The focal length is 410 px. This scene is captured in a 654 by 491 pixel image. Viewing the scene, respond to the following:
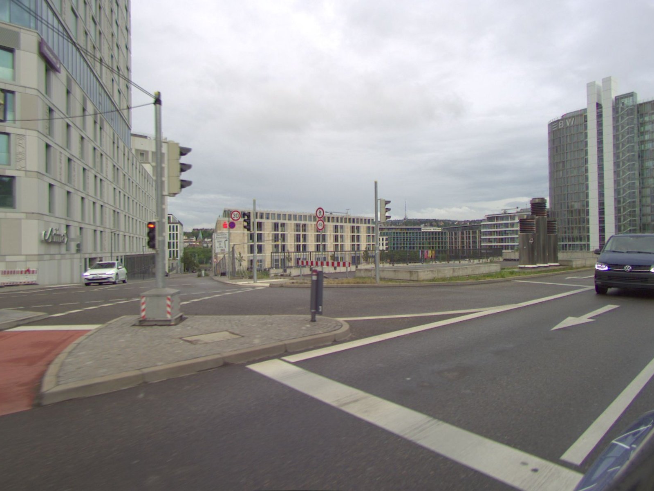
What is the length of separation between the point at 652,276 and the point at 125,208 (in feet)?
200

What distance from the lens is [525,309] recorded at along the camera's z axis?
32.6ft

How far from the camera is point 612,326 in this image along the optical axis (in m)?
7.97

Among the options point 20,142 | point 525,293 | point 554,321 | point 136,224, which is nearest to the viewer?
point 554,321

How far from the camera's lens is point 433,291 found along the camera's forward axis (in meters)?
13.5

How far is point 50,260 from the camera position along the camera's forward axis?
98.5 feet

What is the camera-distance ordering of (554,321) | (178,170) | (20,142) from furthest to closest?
(20,142) → (554,321) → (178,170)

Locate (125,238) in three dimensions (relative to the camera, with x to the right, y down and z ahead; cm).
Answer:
(-2985, -102, 5814)

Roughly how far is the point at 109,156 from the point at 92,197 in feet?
32.3

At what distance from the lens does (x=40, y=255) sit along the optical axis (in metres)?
28.2

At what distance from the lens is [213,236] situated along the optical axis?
1289 inches

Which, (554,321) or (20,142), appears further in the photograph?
(20,142)

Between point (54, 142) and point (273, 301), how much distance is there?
2975 cm

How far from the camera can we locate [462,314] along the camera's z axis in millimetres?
9146

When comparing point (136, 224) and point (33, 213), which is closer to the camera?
point (33, 213)

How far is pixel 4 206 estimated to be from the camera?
2668 centimetres

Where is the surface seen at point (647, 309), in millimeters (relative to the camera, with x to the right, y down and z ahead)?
(7571, 1469, 10199)

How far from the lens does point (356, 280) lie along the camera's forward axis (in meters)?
17.5

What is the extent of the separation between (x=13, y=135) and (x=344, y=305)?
2922 cm

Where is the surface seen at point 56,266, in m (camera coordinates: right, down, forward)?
(-21.72, 1.60, 31.14)

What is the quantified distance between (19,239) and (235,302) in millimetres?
24788

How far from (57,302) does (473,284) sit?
14.7 m

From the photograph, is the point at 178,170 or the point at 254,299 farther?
the point at 254,299
